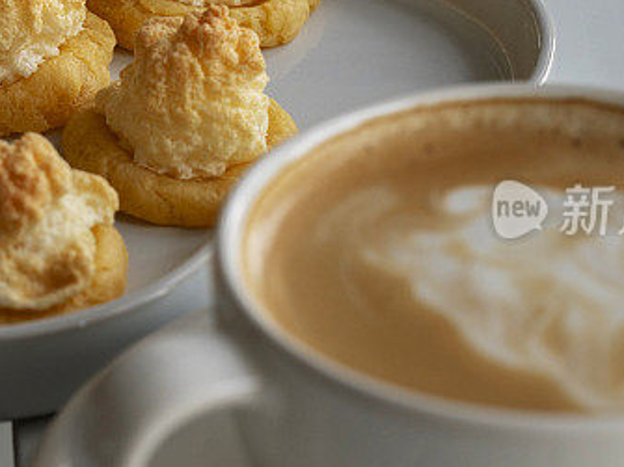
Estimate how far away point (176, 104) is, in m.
0.732
